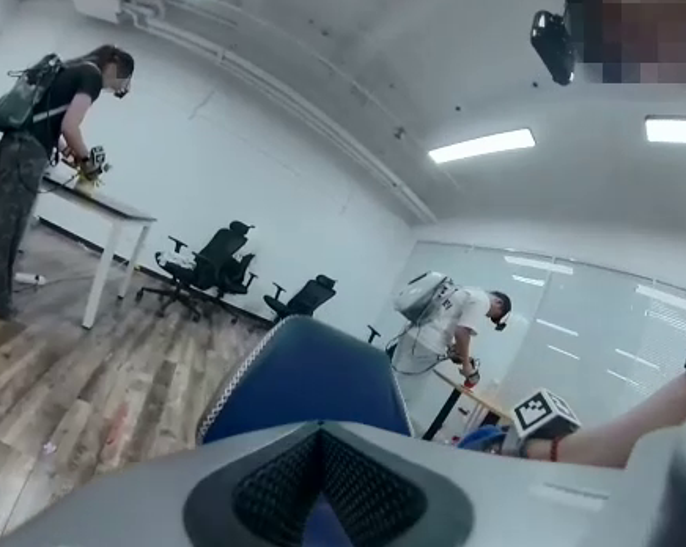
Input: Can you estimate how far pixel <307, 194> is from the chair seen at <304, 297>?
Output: 152 cm
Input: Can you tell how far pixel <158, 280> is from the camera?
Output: 250 cm
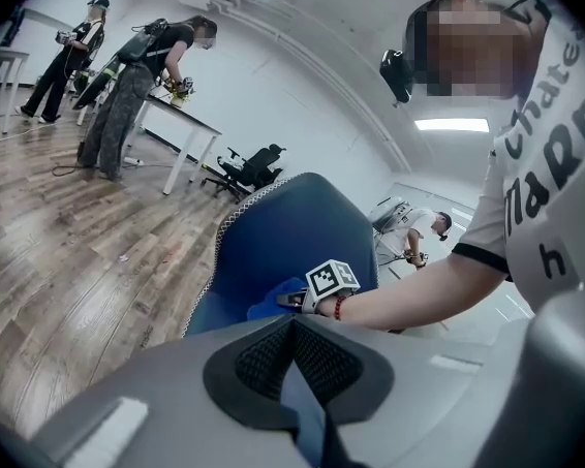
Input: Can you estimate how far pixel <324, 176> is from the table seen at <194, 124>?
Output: 274 cm
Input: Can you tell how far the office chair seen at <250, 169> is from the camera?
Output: 213 cm
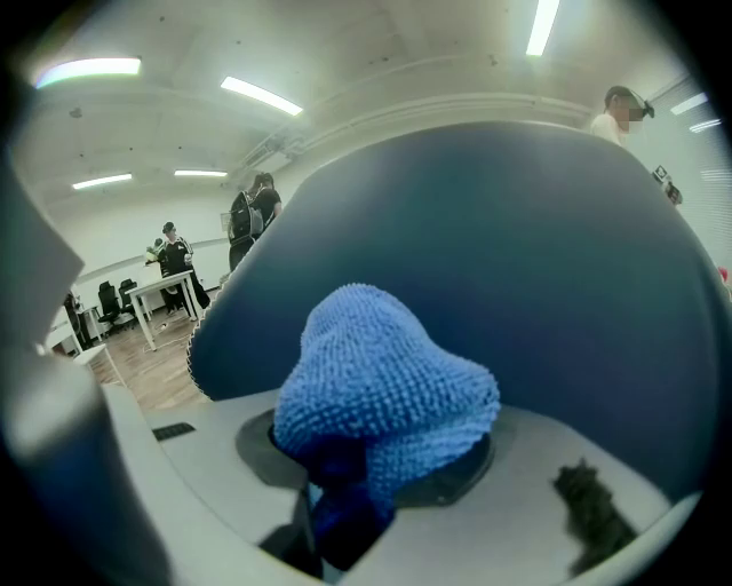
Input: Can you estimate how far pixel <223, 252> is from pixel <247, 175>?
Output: 240 cm
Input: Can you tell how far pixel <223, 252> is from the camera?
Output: 426 cm
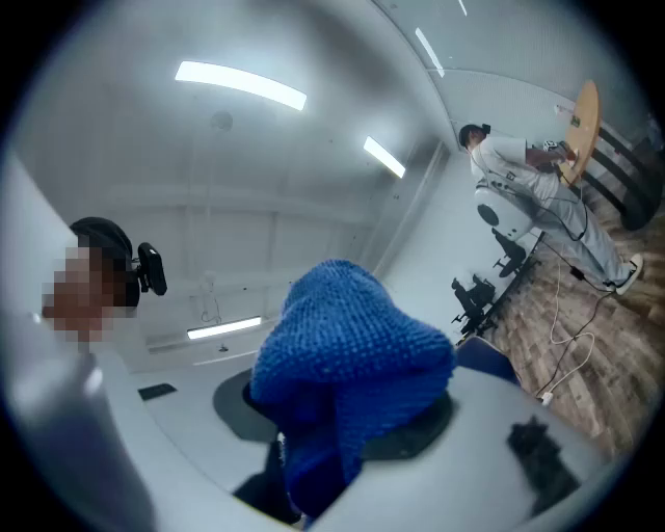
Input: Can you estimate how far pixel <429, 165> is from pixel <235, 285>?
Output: 486 cm
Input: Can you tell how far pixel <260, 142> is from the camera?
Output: 179 cm
